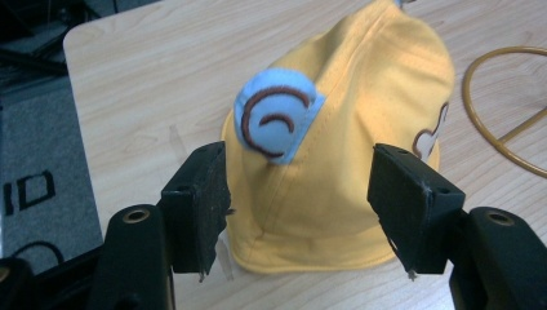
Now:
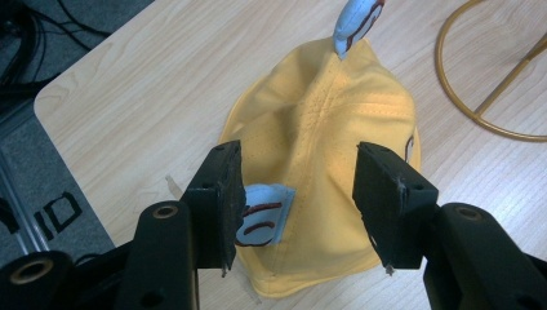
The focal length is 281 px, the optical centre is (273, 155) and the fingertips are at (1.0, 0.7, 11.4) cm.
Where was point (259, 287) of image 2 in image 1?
[239, 252]
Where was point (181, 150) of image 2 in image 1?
[194, 106]
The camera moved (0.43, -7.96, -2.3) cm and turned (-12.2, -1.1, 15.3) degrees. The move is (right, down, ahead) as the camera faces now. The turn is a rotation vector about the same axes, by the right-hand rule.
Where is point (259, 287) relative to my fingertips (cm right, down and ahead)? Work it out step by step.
Match in image 1: (239, 252)
Lens distortion: small
Corrected for the turn = (239, 252) rotated by (12.2, 1.1, -15.3) degrees = (264, 194)
Shift in y = 194 - 287 = -93 px
Pixels from centre = 194 - 155 = 39 px
Depth = (focal length × move down - pixels from centre × move ahead) / shift = (281 × (-7.96) - 39 × (-2.3)) / (-93) = (-2236.76 - (-89.7)) / (-93) = -2147.06 / (-93) = 23.1 cm
Right of the camera = (x - centre x) × depth / focal length = (259 - 273) × 23.1 / 281 = -1.2 cm
Down from the camera = (y - centre y) × depth / focal length = (287 - 155) × 23.1 / 281 = 10.9 cm
Offset = (right, down, depth) - fingertips = (-1.2, 10.9, 23.1) - (1.0, 0.7, 11.4) = (-2.2, 10.2, 11.7) cm
If I closed now, would that point be between the fingertips? no
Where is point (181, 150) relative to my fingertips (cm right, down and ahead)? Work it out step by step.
Match in image 1: (194, 106)
Lens distortion: small
Corrected for the turn = (194, 106) rotated by (12.2, 1.1, -15.3) degrees = (177, 66)
Shift in y = 66 - 150 = -84 px
Pixels from centre = 66 - 155 = -89 px
Depth = (focal length × move down - pixels from centre × move ahead) / shift = (281 × (-7.96) - (-89) × (-2.3)) / (-84) = (-2236.76 - 204.7) / (-84) = -2441.46 / (-84) = 29.1 cm
Right of the camera = (x - centre x) × depth / focal length = (181 - 273) × 29.1 / 281 = -9.5 cm
Down from the camera = (y - centre y) × depth / focal length = (150 - 155) × 29.1 / 281 = -0.5 cm
Offset = (right, down, depth) - fingertips = (-9.5, -0.5, 29.1) - (1.0, 0.7, 11.4) = (-10.5, -1.2, 17.7) cm
If I closed now, would that point be between the fingertips? no
